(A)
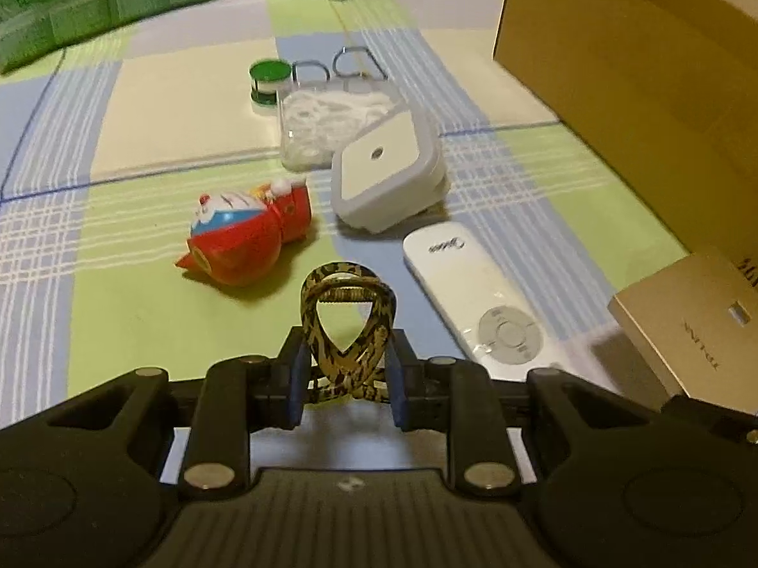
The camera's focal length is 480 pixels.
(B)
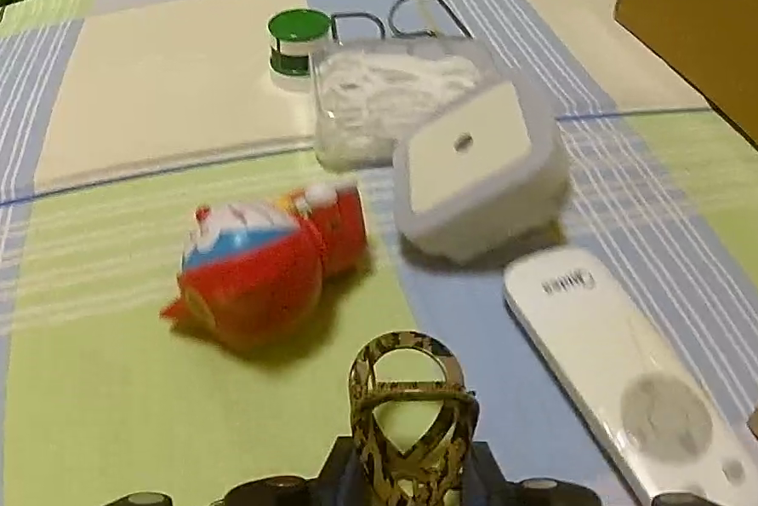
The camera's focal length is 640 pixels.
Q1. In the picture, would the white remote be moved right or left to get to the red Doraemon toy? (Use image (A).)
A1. left

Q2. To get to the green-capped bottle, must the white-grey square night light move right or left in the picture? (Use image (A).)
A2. left

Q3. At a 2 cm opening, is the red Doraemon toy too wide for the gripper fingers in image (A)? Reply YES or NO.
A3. YES

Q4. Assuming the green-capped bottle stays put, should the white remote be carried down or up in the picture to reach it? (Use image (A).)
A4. up

